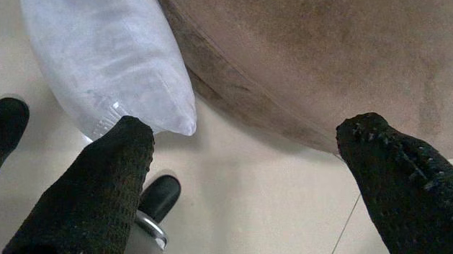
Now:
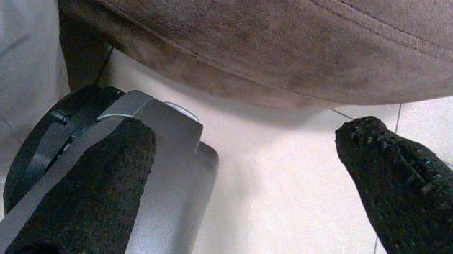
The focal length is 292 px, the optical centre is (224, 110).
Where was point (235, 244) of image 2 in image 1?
[233, 222]
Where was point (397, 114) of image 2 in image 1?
hidden
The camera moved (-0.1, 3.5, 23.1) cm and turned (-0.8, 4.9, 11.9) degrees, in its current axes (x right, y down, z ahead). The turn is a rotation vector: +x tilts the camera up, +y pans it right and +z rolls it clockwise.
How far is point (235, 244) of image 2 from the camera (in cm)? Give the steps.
Match in image 1: (233, 222)
Lens distortion: small
Without the rotation = (233, 222) rotated by (0.8, -4.9, -11.9) degrees = (231, 215)
Shift in y = 215 − 244 = -29 px
Pixels from centre = 215 − 110 = 105 px
Depth = (focal length × move down − pixels from centre × move ahead) ÷ shift = (292 × 3.5 − 105 × 23.1) ÷ (-29) = (1022 − 2425.5) ÷ (-29) = -1403.5 ÷ (-29) = 48.4 cm
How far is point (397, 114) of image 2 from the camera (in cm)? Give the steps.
Match in image 1: hidden, so can't triangulate
Depth ≈ 68.3 cm
